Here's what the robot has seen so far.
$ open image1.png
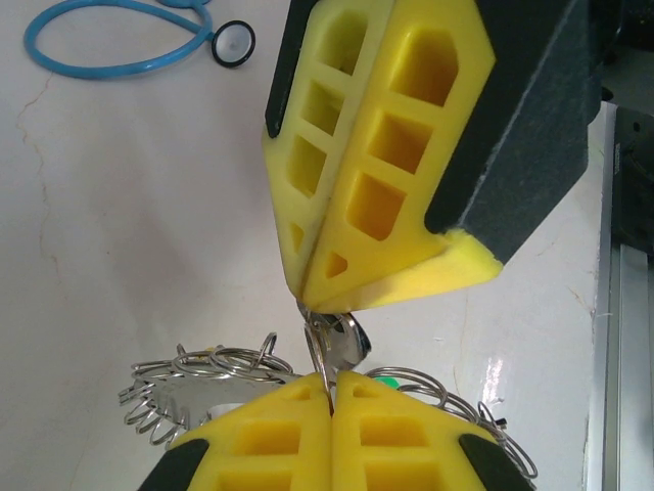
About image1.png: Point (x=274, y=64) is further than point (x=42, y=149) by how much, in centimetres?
9.0 cm
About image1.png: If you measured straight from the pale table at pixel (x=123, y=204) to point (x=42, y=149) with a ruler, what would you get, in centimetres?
8.6 cm
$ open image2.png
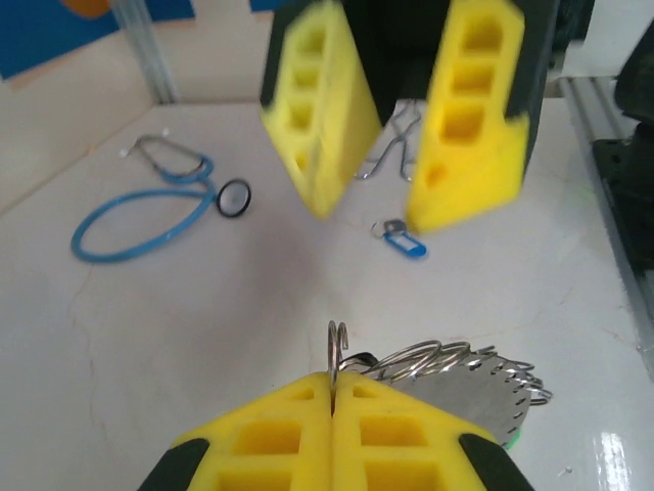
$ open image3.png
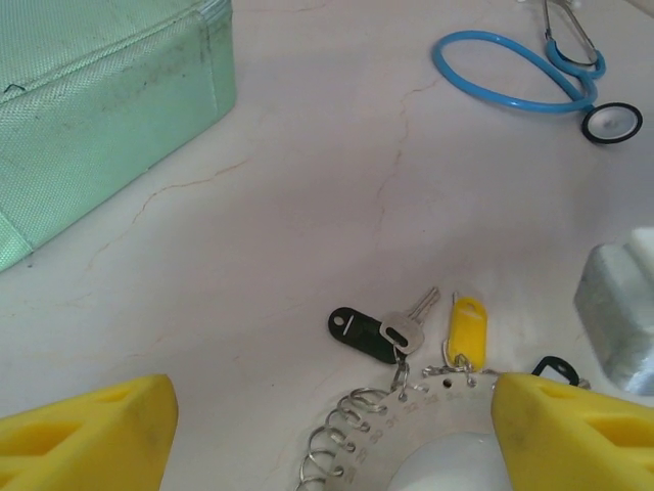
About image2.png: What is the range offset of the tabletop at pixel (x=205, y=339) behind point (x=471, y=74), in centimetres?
22.1 cm
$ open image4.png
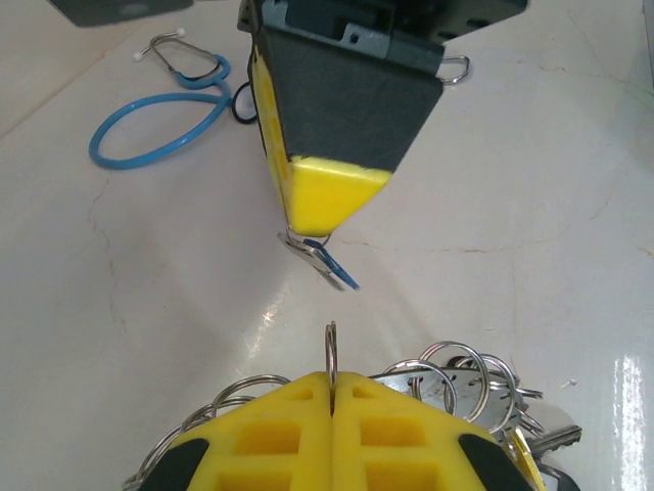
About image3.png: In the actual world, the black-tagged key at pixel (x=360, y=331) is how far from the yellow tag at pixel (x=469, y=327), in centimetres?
6.6 cm
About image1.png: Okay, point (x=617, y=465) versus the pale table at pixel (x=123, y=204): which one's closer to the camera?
point (x=617, y=465)
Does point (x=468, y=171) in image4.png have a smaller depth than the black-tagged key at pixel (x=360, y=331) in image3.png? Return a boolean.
false
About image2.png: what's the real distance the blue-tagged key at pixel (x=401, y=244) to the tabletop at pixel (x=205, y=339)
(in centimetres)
18.7 cm
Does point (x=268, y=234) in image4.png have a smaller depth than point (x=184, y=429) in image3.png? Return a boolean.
false
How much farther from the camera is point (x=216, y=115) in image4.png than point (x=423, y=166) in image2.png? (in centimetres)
31.8 cm
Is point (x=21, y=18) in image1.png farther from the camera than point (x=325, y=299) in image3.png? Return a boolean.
true
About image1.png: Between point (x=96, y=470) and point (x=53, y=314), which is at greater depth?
point (x=53, y=314)
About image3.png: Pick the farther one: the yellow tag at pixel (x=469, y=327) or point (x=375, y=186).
point (x=375, y=186)
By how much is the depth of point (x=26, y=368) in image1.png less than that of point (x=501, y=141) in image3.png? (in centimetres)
13.2 cm
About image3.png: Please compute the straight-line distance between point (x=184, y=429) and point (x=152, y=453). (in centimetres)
12.1 cm
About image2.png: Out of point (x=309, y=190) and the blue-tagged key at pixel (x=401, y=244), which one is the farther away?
the blue-tagged key at pixel (x=401, y=244)
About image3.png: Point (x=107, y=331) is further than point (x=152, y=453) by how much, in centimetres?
12.9 cm
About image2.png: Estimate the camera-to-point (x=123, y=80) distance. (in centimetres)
73.9 cm
